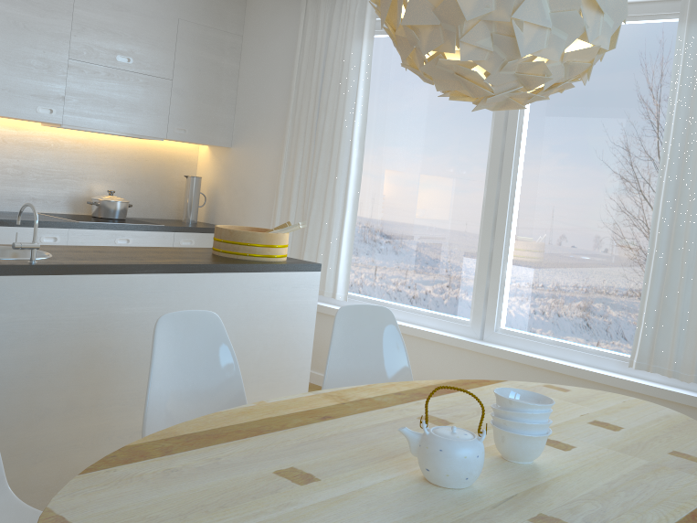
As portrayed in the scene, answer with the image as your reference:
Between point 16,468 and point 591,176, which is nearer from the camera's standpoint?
point 16,468

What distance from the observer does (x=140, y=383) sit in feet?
11.1

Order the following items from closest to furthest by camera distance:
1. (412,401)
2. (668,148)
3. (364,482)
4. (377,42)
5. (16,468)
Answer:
(364,482) → (412,401) → (16,468) → (668,148) → (377,42)

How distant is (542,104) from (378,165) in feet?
3.97

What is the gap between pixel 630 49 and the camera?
4186 mm

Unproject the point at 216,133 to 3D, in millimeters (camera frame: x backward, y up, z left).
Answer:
(-5991, 960, 990)

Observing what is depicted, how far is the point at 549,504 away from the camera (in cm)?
177

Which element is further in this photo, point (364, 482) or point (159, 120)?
point (159, 120)

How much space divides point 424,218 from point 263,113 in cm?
160

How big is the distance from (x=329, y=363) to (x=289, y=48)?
3.29 m

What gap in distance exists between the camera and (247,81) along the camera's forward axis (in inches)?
237

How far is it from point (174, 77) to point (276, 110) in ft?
2.48

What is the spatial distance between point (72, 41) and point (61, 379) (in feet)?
8.99

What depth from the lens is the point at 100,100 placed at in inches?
206

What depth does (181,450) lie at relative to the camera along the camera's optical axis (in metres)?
1.85

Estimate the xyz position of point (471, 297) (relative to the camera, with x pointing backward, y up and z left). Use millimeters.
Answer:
(-4835, -212, -733)

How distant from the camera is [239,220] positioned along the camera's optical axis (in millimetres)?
6055

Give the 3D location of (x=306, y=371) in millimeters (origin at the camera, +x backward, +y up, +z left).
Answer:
(-4138, -554, 213)

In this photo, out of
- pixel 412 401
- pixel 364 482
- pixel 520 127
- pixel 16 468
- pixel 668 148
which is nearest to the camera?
pixel 364 482

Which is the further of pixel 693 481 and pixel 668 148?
pixel 668 148

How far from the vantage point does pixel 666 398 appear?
396cm

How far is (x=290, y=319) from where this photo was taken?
4.00 m

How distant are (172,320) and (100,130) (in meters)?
3.10
